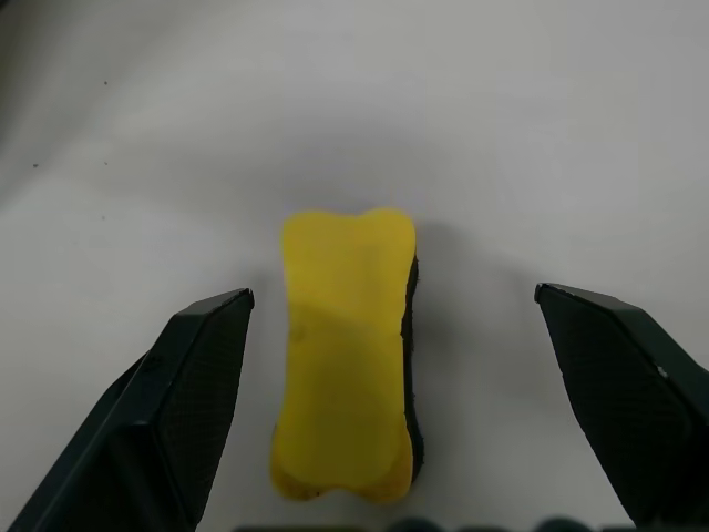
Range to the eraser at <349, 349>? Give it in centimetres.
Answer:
9.9 cm
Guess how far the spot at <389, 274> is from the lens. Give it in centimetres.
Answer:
10.6 cm
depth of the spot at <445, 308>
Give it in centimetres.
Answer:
12.0 cm
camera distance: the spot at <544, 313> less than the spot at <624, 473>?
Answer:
no
